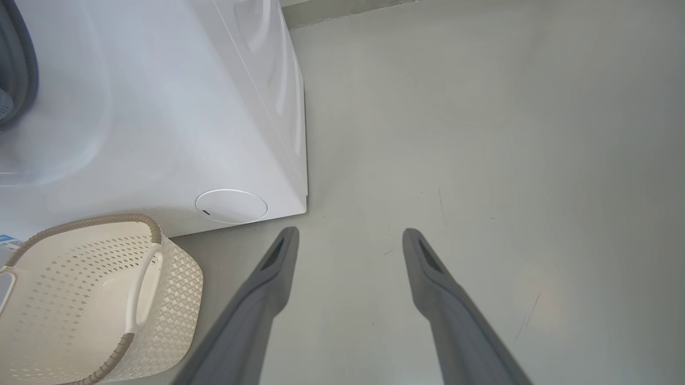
How much farther away does pixel (x=314, y=167) sit than the basket near (x=171, y=272)?
Answer:
16.5 centimetres
pixel (x=629, y=211) further from lens than pixel (x=373, y=125)
Answer:
no
From where this photo was taken, how far away is pixel (x=271, y=159)?
Answer:
32.2 centimetres
what depth is pixel (x=459, y=163) at
Answer:
44.4 centimetres
Report the depth value at pixel (x=599, y=157).
Answer:
39.9 centimetres
depth of pixel (x=192, y=89)
Answer:
23.6 centimetres
Calculate the distance from pixel (x=271, y=159) to the basket near (x=171, y=272).
Answer:
20.1 centimetres
Not the pixel distance, the real one: how far is pixel (x=314, y=167) from pixel (x=629, y=211)?
Answer:
48.8 centimetres
